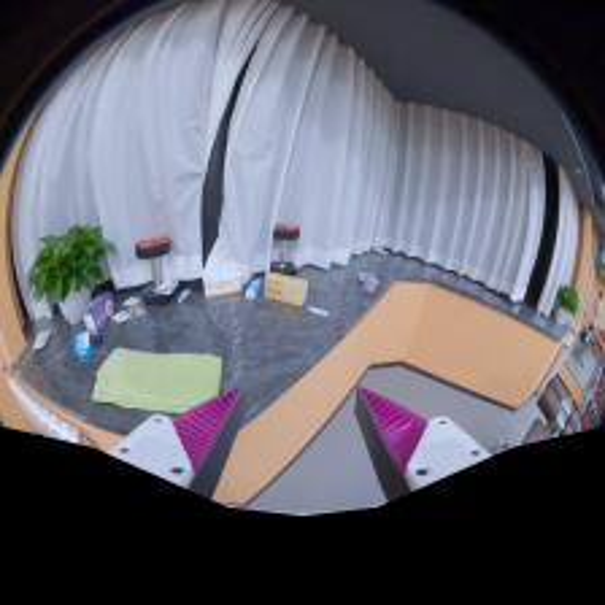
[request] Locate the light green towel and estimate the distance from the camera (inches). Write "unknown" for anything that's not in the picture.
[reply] (158, 382), 20.1 inches
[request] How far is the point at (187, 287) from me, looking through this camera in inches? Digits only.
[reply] 39.2
